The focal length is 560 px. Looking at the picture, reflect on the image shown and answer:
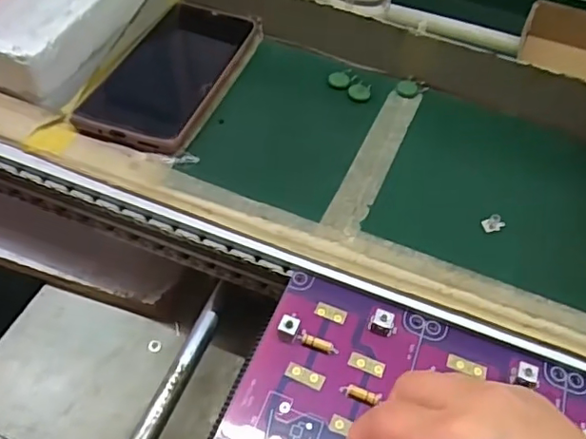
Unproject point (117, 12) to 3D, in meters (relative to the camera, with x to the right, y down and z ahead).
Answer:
(-0.138, -0.163, 0.452)

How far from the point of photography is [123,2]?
1.489 feet

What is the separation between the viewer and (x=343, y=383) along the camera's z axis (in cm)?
30.1

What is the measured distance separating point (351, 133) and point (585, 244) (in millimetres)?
176

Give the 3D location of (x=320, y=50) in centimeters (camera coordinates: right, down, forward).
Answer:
(2.3, -14.3, 47.6)

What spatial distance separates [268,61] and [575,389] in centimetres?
32.8

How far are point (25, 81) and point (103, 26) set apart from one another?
0.262 ft

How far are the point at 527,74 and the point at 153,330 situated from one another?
0.341 metres

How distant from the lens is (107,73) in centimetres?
43.0

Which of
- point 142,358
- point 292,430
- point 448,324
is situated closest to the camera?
point 292,430

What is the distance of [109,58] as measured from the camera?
43.2cm

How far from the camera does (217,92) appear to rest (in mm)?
421

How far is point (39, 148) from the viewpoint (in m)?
0.376

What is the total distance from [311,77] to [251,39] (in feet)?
0.216

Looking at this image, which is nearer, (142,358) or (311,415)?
(311,415)

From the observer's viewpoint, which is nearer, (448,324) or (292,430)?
(292,430)

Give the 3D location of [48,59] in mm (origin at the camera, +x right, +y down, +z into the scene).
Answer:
(-169, -111, 401)

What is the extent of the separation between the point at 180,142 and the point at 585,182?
0.920ft

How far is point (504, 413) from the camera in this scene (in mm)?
205

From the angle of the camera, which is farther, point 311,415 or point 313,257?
point 313,257

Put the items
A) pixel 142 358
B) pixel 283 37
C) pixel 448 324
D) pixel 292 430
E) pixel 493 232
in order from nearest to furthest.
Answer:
pixel 292 430, pixel 448 324, pixel 493 232, pixel 142 358, pixel 283 37

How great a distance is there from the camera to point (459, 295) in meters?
0.323

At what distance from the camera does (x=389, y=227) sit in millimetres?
352
